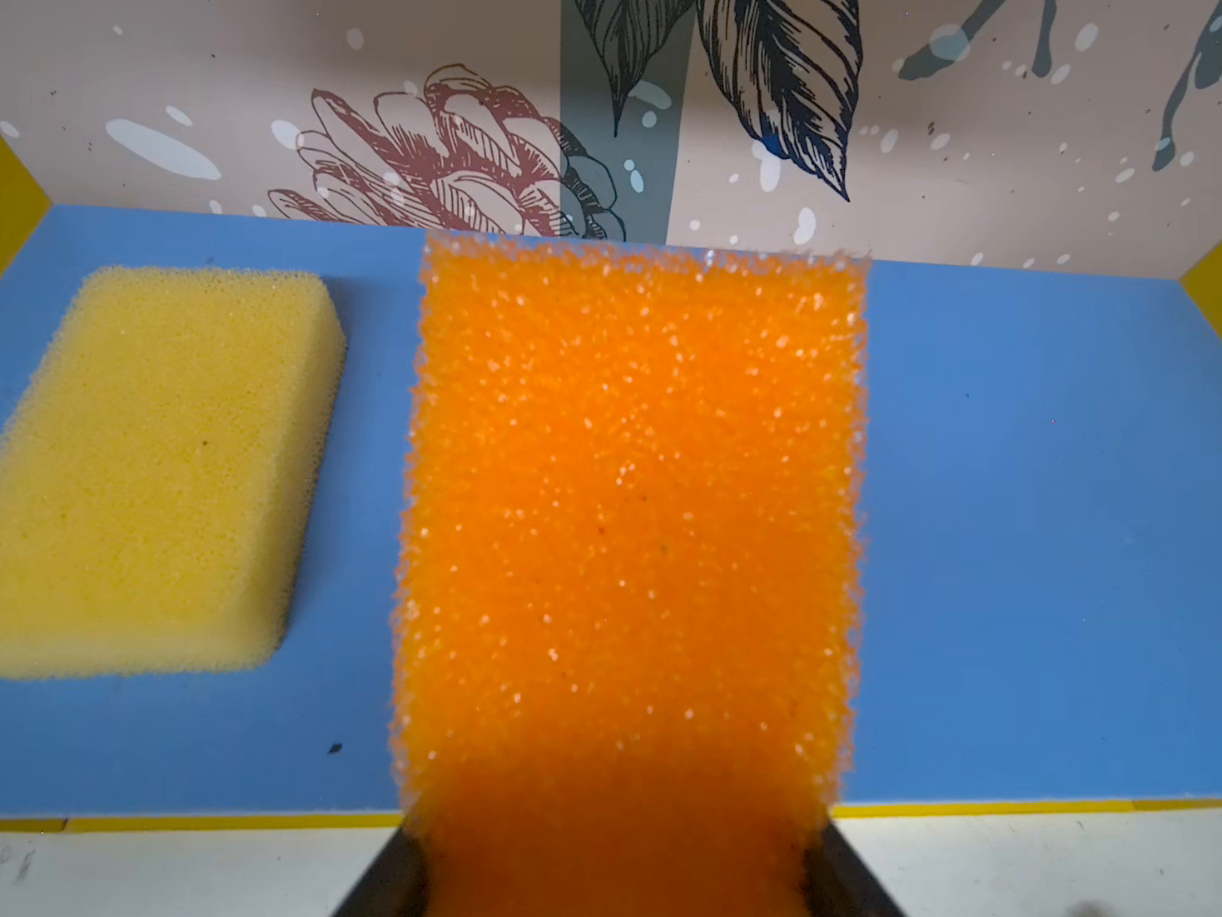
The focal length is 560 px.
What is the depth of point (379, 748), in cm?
14.2
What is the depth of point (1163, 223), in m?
0.471
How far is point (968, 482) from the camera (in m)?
0.196
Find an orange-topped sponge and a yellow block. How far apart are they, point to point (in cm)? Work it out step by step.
Orange-topped sponge: pixel (628, 519), depth ≈ 7.8 cm
Yellow block: pixel (136, 467), depth ≈ 14.9 cm
Difference across the image ≈ 12.9 cm
Depth difference = 14.9 − 7.8 = 7.1 cm
Total distance = √(difference across the image² + depth difference²) = √(12.9² + 7.1²) = 14.7 cm
